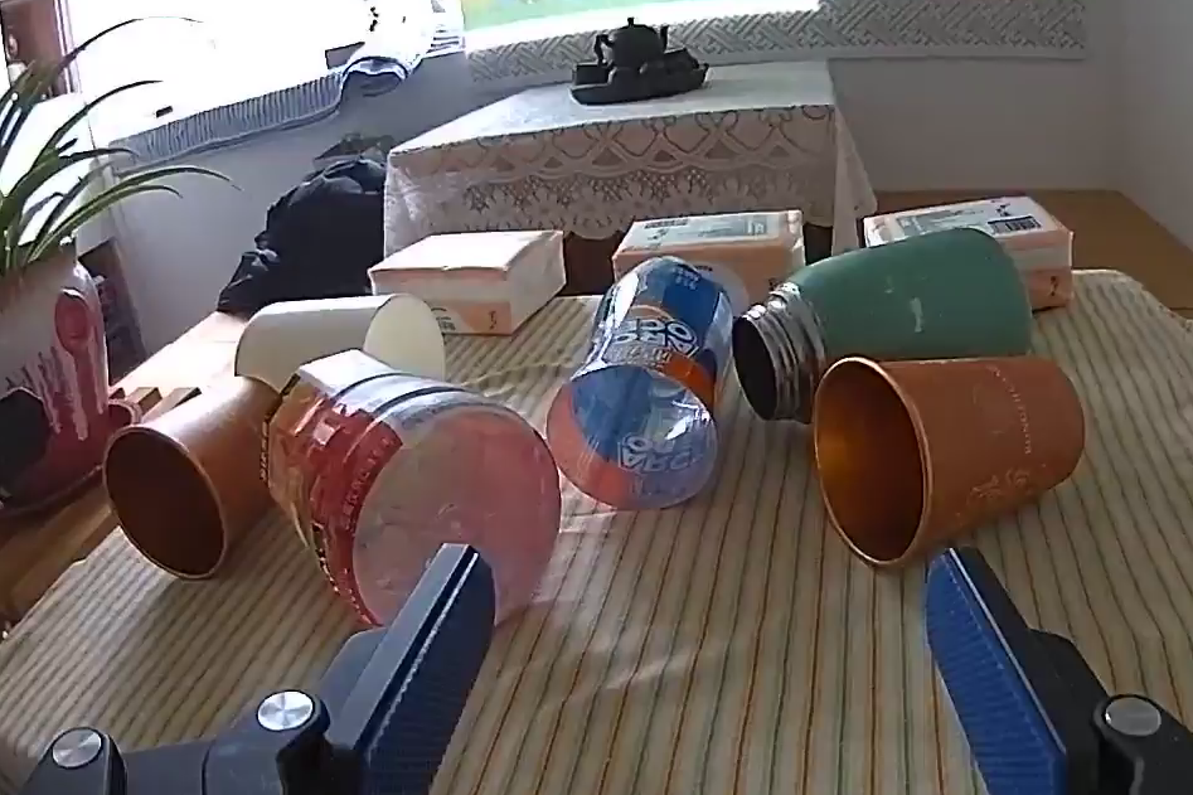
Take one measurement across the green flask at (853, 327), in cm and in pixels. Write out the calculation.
Physical size ≈ 12.8 cm
Edges: (735, 363), (1020, 277)
Size in pixels = √((1020 − 735)² + (363 − 277)²) = 298 px
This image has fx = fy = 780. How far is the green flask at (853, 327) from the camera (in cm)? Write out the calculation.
Distance from the camera = focal length × physical size / size in pixels = 780 × 12.8 / 298 = 33.5 cm
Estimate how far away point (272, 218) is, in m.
1.411
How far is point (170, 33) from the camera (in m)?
2.234
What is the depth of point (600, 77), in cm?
128.5
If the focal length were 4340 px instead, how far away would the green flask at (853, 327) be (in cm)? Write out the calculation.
Distance from the camera = focal length × physical size / size in pixels = 4340 × 12.8 / 298 = 186.4 cm
